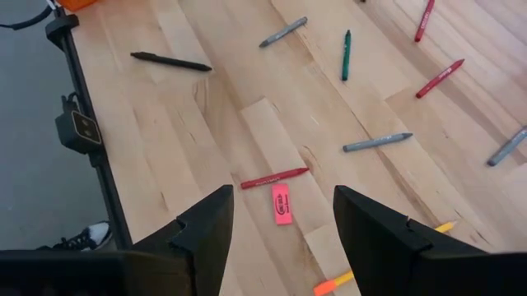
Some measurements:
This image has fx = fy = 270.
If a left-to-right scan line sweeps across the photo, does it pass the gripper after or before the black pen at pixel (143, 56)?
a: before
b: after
b
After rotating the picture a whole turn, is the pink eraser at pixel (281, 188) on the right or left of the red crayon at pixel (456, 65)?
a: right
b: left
b
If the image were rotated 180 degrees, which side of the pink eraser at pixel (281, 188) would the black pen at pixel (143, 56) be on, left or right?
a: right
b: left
a
